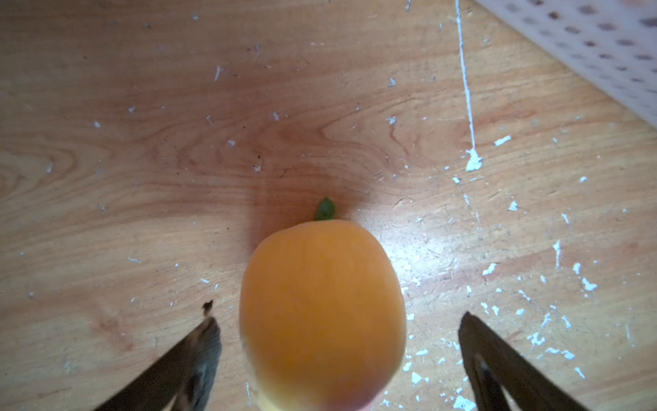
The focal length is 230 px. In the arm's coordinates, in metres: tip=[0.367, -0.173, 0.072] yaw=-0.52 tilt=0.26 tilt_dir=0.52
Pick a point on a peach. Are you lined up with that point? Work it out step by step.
Peach: pixel (321, 312)
Going straight down, the gripper lands at: (332, 329)
Offset right in the picture ~ -0.006 m
Offset up in the picture ~ 0.020 m
Picture right, in the arm's axes = (cos(yaw), sin(yaw)) = (cos(-0.52), sin(-0.52)) = (0.868, -0.497)
Picture up, in the arm's axes = (-sin(yaw), cos(yaw)) = (0.497, 0.868)
Move = offset right * picture right + offset up * picture up = -0.006 * (0.868, -0.497) + 0.020 * (0.497, 0.868) = (0.005, 0.020) m
Target = tip + move = (0.367, -0.173) + (0.005, 0.020) = (0.372, -0.153) m
Length of the move = sqrt(0.005**2 + 0.020**2) = 0.021 m
Lined up (within 0.02 m)? 0.021 >= 0.02, so no
